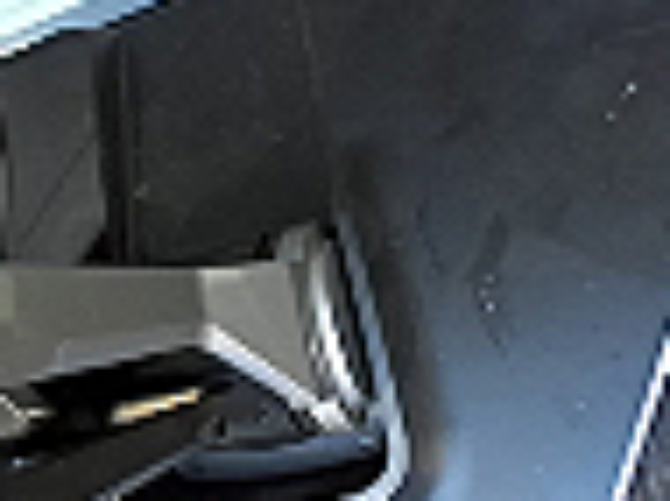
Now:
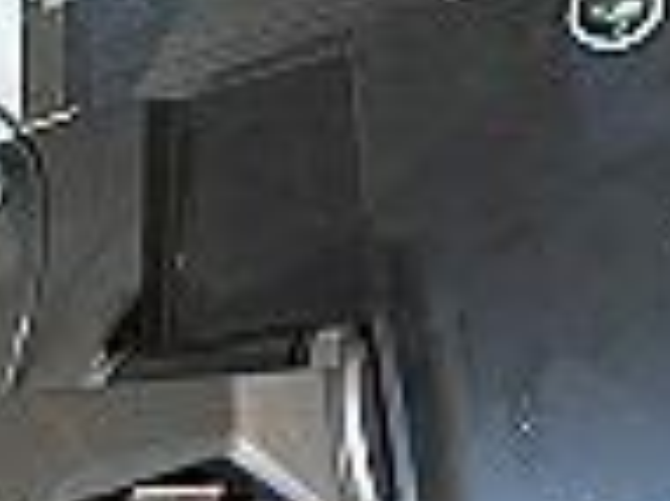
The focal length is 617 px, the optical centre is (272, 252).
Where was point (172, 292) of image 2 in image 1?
[137, 224]
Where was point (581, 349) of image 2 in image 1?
[537, 223]
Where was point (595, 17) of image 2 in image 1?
out of view
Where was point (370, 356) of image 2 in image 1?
[335, 255]
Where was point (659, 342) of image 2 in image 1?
[609, 207]
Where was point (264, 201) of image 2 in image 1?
[219, 120]
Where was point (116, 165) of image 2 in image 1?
[64, 100]
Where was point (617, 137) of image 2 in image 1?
[558, 12]
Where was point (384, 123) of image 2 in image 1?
[330, 25]
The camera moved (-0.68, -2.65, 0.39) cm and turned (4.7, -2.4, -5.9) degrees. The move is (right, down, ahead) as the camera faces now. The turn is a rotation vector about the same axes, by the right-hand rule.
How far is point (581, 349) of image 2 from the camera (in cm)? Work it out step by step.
Match in image 1: (537, 223)
Lens distortion: small
Without the rotation = (537, 223) rotated by (-4.7, 2.4, 5.9) degrees = (568, 303)
Parallax in y = 303 - 349 = -46 px
Pixels from centre = 303 - 252 = 51 px
Depth = (focal length × move down - pixels from centre × move ahead) / parallax = (617 × (-2.65) - 51 × 0.39) / (-46) = (-1635.05 - 19.89) / (-46) = -1654.94 / (-46) = 36.0 cm
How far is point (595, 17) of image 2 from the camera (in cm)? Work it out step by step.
Match in image 1: out of view, so can't triangulate
Estimated depth ≈ 39.6 cm
